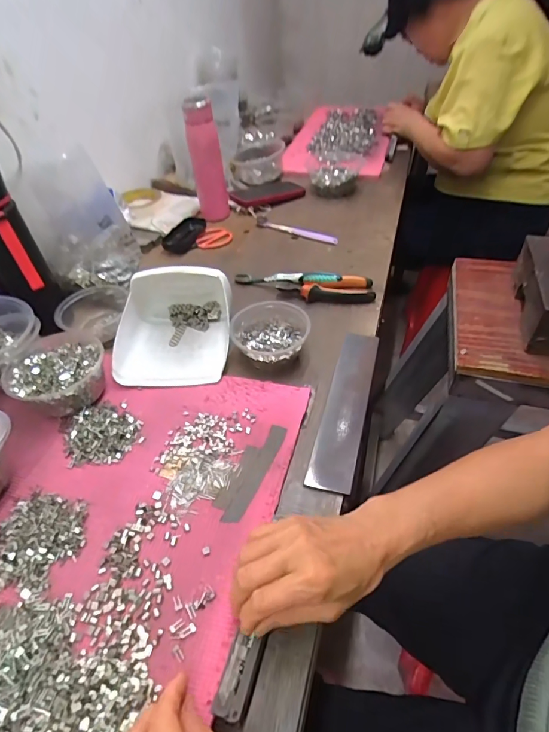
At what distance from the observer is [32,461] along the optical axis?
0.467 meters

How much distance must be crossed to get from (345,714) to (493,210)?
138.2 cm

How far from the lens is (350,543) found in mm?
318

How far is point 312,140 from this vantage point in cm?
115.4

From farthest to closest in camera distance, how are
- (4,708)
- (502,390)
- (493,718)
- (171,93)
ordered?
1. (171,93)
2. (502,390)
3. (493,718)
4. (4,708)

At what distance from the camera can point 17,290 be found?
0.591 metres

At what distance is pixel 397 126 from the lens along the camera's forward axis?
114.5cm

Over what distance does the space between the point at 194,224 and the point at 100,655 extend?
28.85 inches

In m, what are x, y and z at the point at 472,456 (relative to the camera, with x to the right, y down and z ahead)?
(0.190, 0.086, 0.396)

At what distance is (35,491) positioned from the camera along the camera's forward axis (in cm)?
43.9

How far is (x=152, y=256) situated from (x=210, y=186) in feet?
0.651

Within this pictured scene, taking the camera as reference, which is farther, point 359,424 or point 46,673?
point 359,424

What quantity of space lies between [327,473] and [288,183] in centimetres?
79.6

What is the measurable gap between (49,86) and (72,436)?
3.430ft

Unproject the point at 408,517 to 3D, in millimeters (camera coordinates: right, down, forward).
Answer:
(110, 124, 338)

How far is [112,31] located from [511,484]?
4.132ft

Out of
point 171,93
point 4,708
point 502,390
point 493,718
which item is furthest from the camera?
point 171,93

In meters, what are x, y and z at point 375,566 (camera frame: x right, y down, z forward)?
(0.077, 0.153, 0.316)

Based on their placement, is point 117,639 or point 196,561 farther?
point 196,561

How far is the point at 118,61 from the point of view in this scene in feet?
3.490

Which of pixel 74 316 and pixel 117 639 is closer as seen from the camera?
pixel 117 639

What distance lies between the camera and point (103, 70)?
1.070m

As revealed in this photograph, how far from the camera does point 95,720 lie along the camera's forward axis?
298 mm
